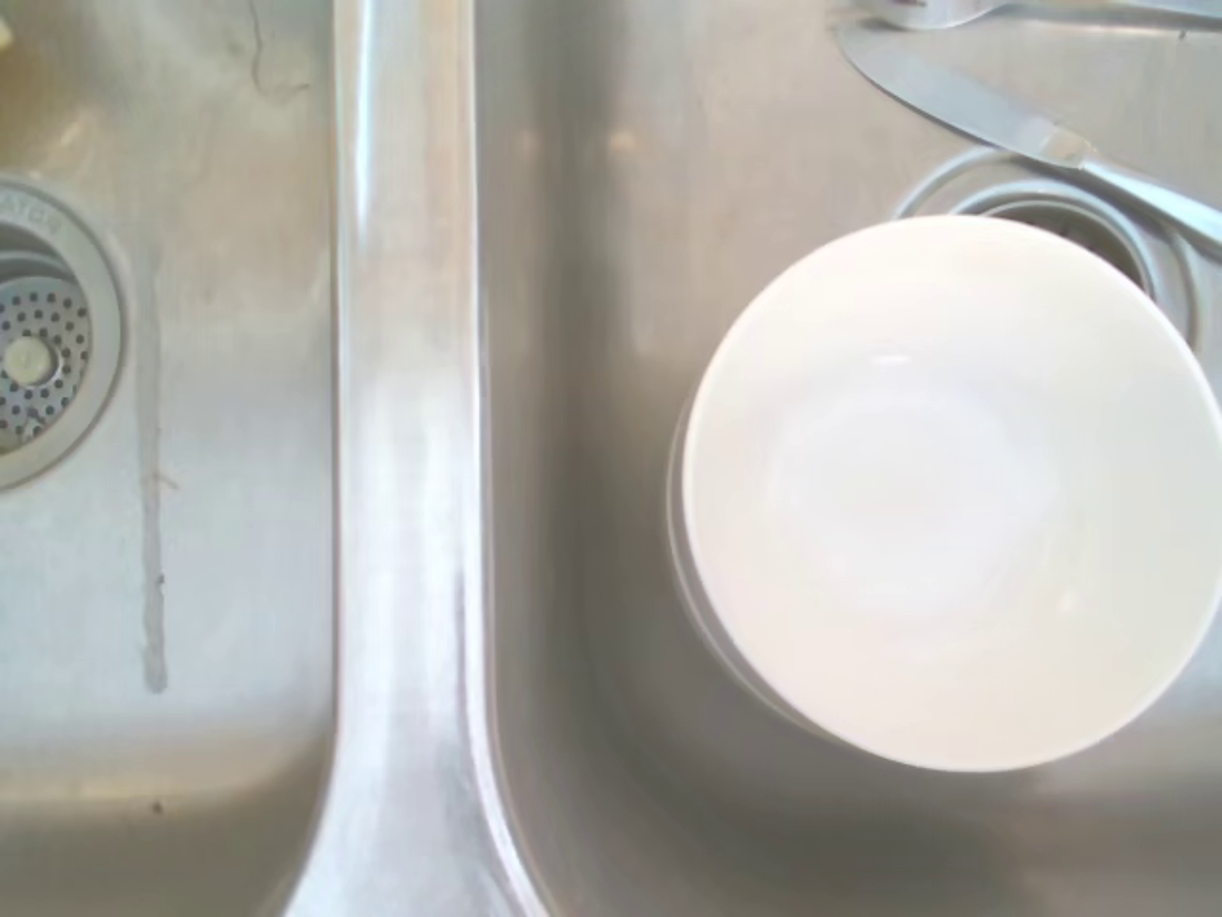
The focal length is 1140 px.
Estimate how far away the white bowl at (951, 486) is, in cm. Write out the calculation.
Actual size ≈ 14.7 cm
Edges: (951, 216), (951, 768)
Size in the image = 768 - 216 = 552 px
Distance from the camera = focal length × actual size / size in the image = 1140 × 14.7 / 552 = 30.4 cm
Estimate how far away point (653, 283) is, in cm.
42.6
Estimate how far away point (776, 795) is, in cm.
41.5
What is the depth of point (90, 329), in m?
0.426
